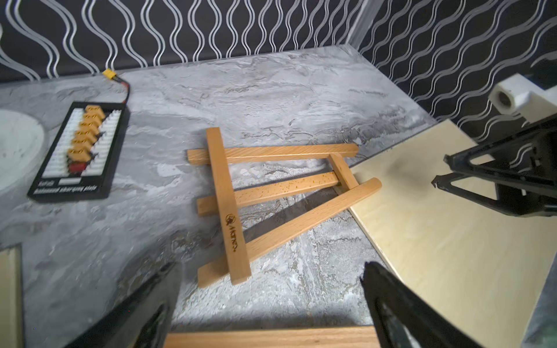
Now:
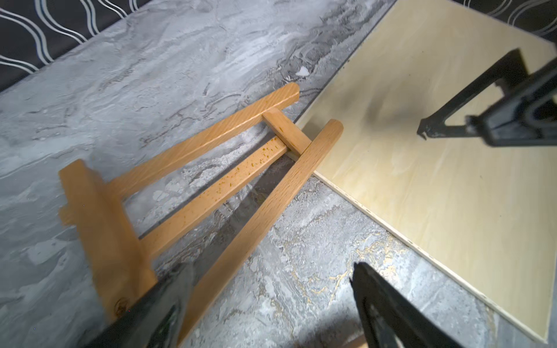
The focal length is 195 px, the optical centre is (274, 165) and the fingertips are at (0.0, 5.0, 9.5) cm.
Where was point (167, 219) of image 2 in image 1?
[251, 188]
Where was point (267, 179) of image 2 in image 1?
[316, 197]
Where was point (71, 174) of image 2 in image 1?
[212, 133]
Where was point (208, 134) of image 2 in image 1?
[292, 149]
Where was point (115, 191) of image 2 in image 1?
[226, 156]
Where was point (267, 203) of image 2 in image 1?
[313, 212]
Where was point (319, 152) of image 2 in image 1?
[359, 195]
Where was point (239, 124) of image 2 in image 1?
[313, 153]
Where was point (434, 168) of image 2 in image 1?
[437, 245]
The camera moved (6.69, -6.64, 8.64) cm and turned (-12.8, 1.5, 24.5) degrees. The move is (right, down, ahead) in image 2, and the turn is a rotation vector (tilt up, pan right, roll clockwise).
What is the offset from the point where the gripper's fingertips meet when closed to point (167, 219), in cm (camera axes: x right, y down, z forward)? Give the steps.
In image 1: (251, 188)
Lens distortion: small
Without the rotation = (251, 188) rotated by (12.8, -1.5, -24.5) degrees = (249, 154)
Parallax in x = 249 - 167 = 82 px
Pixels from centre = 249 - 274 = -25 px
Depth = (focal length × move right - pixels from centre × move ahead) / parallax = (195 × 6.69 - (-25) × 8.64) / 82 = (1304.55 - (-216)) / 82 = 1520.55 / 82 = 18.5 cm
Right of the camera ≈ -10.1 cm
Down from the camera ≈ 4.8 cm
Offset = (right, down, depth) - fingertips = (-10.1, 4.8, 18.5) - (0.0, 5.0, 9.5) = (-10.1, -0.2, 9.0) cm
Between the fingers? no
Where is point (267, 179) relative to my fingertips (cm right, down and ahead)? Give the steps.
In image 1: (316, 197)
Lens distortion: small
Without the rotation = (316, 197) rotated by (12.8, -1.5, -24.5) degrees = (311, 135)
Parallax in x = 311 - 267 = 44 px
Pixels from centre = 311 - 274 = 37 px
Depth = (focal length × move right - pixels from centre × move ahead) / parallax = (195 × 6.69 - 37 × 8.64) / 44 = (1304.55 - 319.68) / 44 = 984.87 / 44 = 22.4 cm
Right of the camera = (x - centre x) × depth / focal length = (267 - 274) × 22.4 / 195 = -0.8 cm
Down from the camera = (y - centre y) × depth / focal length = (179 - 165) × 22.4 / 195 = 1.6 cm
Offset = (right, down, depth) - fingertips = (-0.8, 1.6, 22.4) - (0.0, 5.0, 9.5) = (-0.8, -3.4, 12.9) cm
Between the fingers? no
